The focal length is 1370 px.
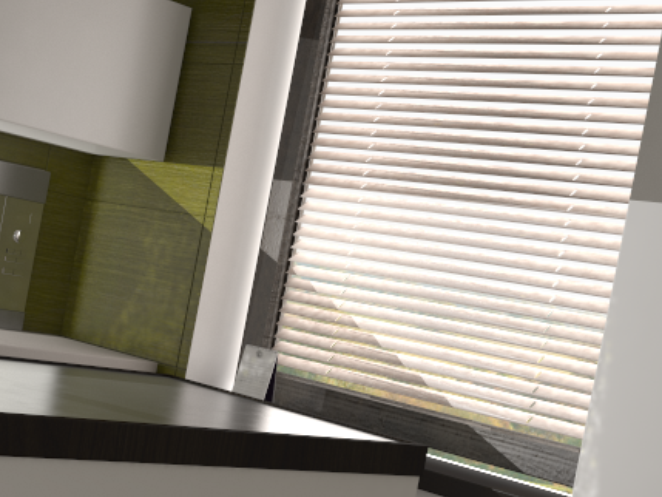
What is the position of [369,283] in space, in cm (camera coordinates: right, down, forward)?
(10, 9, 353)

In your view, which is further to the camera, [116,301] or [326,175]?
[326,175]

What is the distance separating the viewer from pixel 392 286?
348cm

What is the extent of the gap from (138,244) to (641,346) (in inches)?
63.8

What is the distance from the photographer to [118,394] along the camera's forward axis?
7.28 feet

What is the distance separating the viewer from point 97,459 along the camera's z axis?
1.79m

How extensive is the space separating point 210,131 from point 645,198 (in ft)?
4.47

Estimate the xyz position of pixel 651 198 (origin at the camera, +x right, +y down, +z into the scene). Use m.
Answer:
(0.61, -0.09, 2.72)

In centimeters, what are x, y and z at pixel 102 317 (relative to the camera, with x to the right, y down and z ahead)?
(-65, 20, 389)

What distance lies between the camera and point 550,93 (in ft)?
40.7

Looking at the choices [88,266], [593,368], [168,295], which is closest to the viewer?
[593,368]

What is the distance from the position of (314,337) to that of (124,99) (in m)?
0.81

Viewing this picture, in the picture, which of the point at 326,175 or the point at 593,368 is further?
the point at 326,175

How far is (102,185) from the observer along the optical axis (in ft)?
13.0

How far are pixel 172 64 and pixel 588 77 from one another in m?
9.15

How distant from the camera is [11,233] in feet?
12.5

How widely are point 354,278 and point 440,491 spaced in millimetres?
751

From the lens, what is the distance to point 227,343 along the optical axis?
3.74 meters

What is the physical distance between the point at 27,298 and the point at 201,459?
82.0 inches

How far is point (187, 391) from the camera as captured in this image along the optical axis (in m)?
2.52

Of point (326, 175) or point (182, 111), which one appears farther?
point (326, 175)

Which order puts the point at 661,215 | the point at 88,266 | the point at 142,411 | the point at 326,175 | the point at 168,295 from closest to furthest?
the point at 142,411
the point at 661,215
the point at 168,295
the point at 88,266
the point at 326,175
